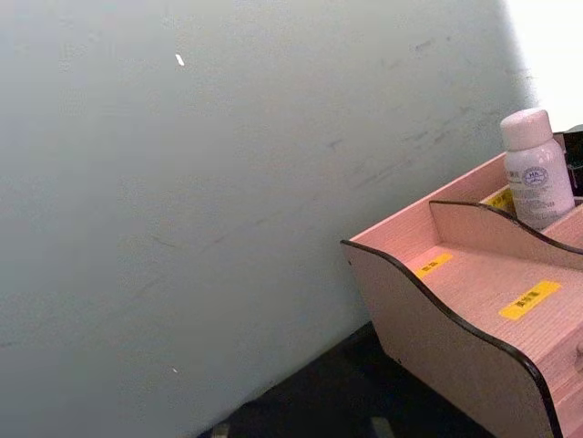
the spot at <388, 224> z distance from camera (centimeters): 44.2
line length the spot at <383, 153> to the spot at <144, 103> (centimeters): 31.3
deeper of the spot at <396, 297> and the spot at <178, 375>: spot at <178, 375>
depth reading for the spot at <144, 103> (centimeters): 38.9
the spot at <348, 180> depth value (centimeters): 48.8
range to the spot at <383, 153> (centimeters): 50.3
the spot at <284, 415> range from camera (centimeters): 44.3
